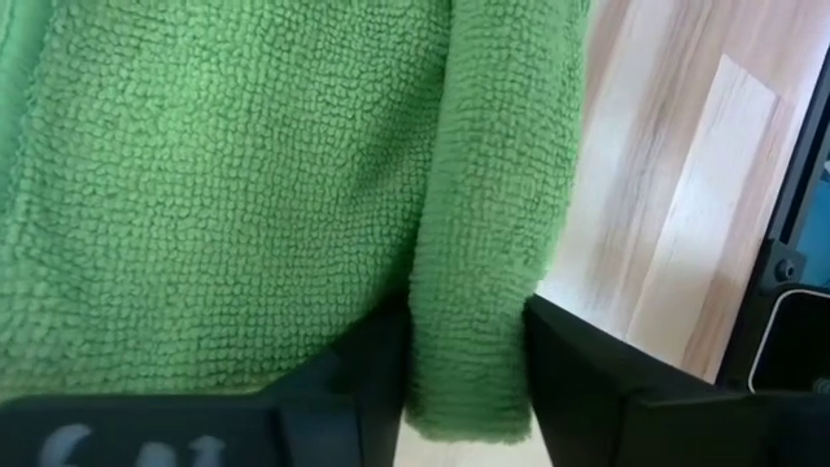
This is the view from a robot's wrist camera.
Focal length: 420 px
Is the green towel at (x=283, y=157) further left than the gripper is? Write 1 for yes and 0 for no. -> 1
